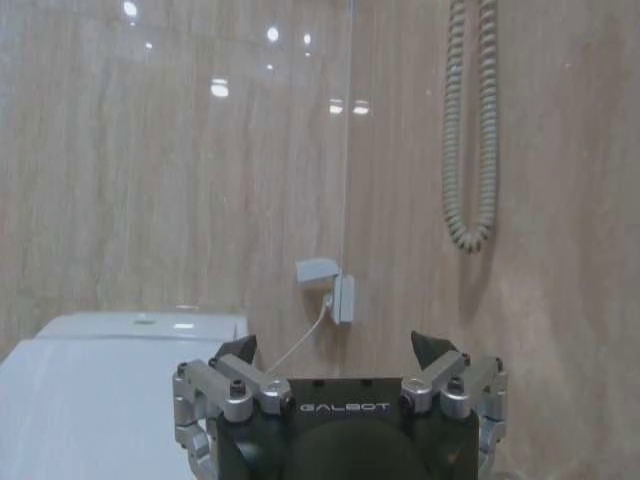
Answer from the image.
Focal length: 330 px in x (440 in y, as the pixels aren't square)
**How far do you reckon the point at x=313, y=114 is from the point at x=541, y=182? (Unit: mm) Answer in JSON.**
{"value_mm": 665}

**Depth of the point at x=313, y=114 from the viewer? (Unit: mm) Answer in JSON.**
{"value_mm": 841}

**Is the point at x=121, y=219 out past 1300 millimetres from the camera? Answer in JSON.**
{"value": false}

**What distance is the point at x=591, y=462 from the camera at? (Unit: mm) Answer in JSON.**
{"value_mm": 198}

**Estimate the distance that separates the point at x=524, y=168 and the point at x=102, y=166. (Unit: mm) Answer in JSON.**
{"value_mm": 834}

